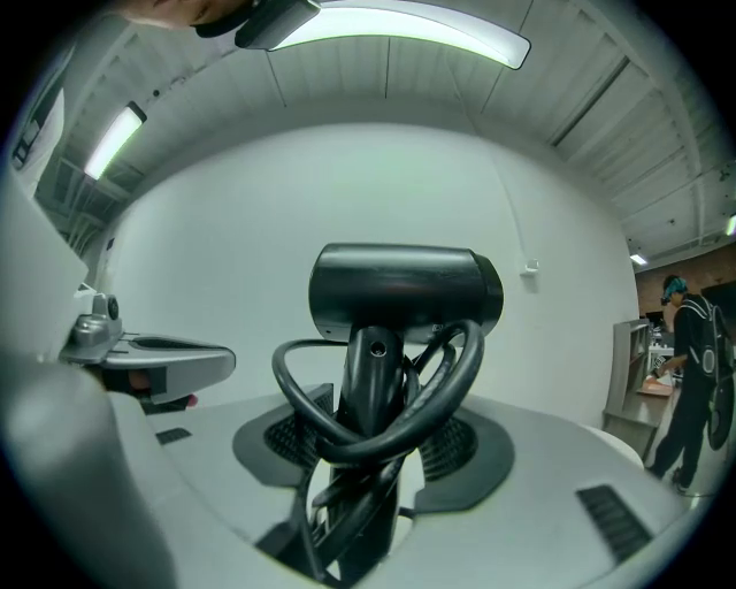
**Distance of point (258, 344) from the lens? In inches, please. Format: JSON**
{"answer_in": 22.2}

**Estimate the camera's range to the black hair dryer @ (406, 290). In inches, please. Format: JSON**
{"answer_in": 3.8}

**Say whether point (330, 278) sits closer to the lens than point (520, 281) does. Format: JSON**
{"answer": true}

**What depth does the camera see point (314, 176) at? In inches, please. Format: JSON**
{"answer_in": 26.0}

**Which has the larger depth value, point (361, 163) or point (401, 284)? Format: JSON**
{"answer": "point (361, 163)"}

